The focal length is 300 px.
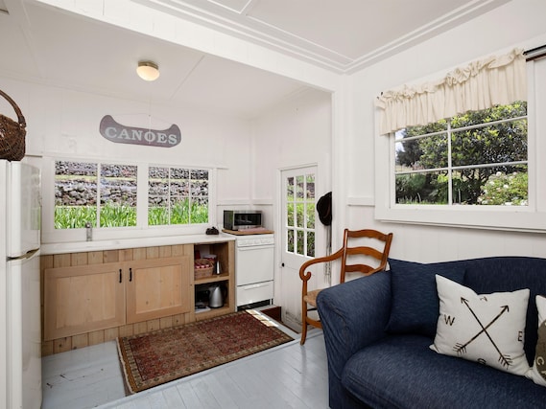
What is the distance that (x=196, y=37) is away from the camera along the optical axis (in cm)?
209

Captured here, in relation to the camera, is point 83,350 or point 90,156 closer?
point 83,350

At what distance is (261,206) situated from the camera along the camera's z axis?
4.35 metres

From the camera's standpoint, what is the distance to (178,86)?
11.0 feet

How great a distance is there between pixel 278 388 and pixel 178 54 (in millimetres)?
2787

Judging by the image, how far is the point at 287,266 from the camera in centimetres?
378

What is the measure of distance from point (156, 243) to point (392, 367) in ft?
8.59

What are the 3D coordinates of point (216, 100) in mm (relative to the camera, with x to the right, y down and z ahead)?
(-709, -1322, 3763)

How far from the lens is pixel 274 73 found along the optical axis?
2.47 m

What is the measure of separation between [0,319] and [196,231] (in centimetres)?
265

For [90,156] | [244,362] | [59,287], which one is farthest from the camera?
[90,156]

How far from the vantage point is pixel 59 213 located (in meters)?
3.29

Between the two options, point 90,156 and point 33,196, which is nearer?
point 33,196

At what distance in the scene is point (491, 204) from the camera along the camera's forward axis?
6.31 ft

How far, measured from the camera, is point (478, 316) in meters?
1.47

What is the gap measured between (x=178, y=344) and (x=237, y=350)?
0.61 meters

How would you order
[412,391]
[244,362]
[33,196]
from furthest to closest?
[244,362] → [33,196] → [412,391]

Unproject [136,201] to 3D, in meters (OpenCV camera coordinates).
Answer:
(-1.68, -0.04, 3.73)

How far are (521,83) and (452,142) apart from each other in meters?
0.53

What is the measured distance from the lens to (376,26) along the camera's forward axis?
218 centimetres

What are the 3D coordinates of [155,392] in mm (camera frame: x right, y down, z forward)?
(-800, 1291, 2060)

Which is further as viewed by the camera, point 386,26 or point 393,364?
point 386,26

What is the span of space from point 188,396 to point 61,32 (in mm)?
2805
